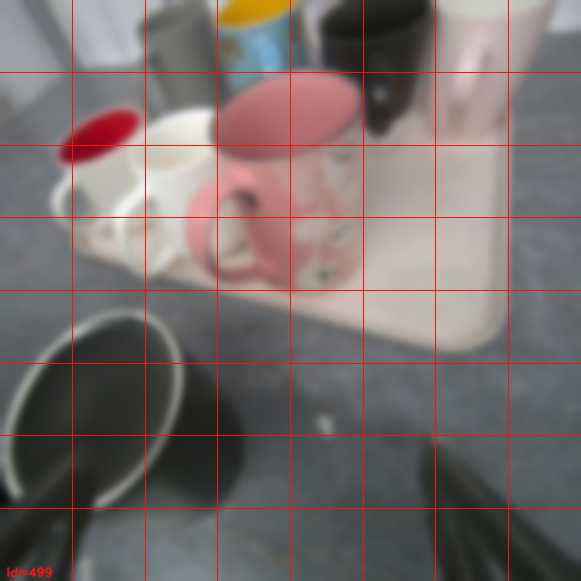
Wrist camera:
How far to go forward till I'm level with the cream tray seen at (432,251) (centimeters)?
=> 16.8
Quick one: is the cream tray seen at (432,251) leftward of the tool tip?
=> No.
